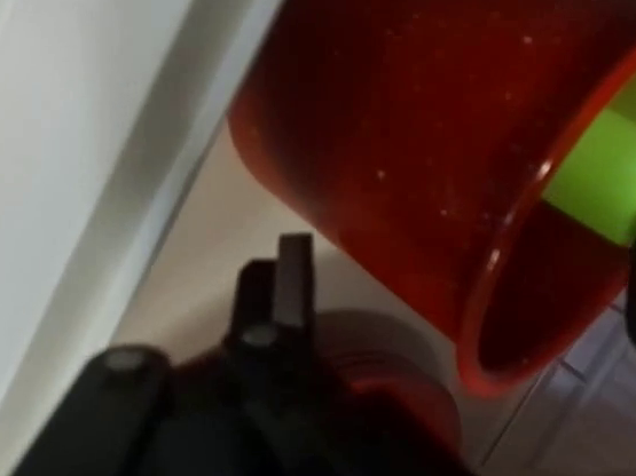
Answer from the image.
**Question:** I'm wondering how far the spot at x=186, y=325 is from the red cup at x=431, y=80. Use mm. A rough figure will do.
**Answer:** Approx. 112 millimeters.

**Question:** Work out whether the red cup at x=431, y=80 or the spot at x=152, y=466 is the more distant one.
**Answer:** The red cup at x=431, y=80.

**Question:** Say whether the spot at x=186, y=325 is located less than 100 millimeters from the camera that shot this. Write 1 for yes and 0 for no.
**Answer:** 0

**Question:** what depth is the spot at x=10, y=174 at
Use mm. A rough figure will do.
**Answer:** Approx. 150 millimeters.

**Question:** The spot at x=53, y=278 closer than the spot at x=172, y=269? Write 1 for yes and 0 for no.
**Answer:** 1

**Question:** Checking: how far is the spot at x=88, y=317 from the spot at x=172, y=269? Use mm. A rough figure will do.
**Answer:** Approx. 71 millimeters.

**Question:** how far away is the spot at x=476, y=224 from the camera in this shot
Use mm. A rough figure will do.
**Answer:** Approx. 152 millimeters.

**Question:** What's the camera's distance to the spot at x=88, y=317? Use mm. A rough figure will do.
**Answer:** Approx. 149 millimeters.

